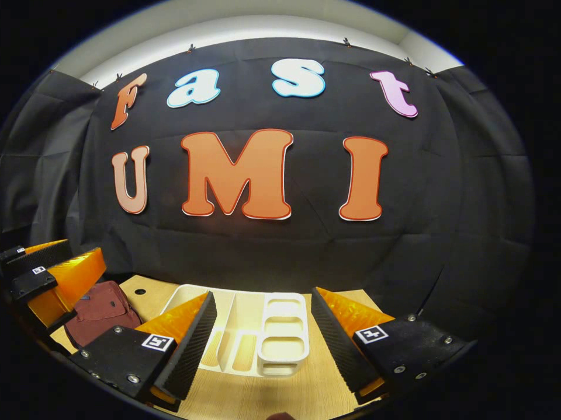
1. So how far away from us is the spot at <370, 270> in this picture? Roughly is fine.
The spot at <370, 270> sits about 64 centimetres away.
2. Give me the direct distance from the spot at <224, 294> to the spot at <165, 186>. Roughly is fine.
~45 centimetres
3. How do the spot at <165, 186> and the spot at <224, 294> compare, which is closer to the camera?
Going with the spot at <224, 294>.
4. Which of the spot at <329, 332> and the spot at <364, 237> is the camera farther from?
The spot at <364, 237> is further.
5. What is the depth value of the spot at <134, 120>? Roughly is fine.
52 centimetres or so.
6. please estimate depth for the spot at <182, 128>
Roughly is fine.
Roughly 52 centimetres.
